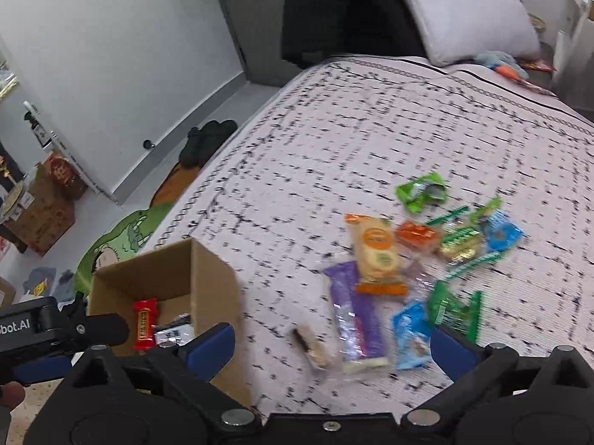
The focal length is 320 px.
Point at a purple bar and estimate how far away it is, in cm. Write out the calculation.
Pixel: (356, 318)
Edge pixels: (333, 320), (376, 311)
Apparent span = sqrt((376 - 333)^2 + (320 - 311)^2) = 44 px
Physical span: about 4.0 cm
Depth = focal length * physical span / apparent span = 320 * 4.0 / 44 = 29.1 cm
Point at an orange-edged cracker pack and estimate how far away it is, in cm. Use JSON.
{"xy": [375, 254], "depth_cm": 29.5}
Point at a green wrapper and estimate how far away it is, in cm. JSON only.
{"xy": [422, 191], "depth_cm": 33.5}
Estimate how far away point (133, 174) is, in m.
1.135
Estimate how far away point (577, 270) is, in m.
0.266
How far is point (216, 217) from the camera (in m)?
0.401
